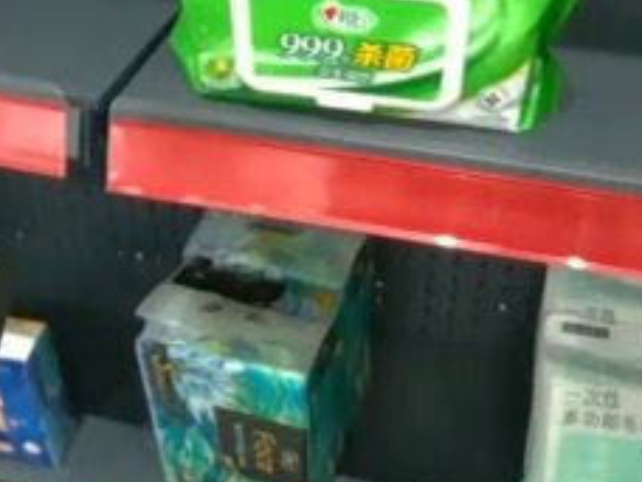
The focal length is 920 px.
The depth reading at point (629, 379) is 72.9 centimeters.
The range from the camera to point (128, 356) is 86.4 centimeters.
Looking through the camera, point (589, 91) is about 52.1 centimeters away.
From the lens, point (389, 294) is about 83.6 centimeters away.
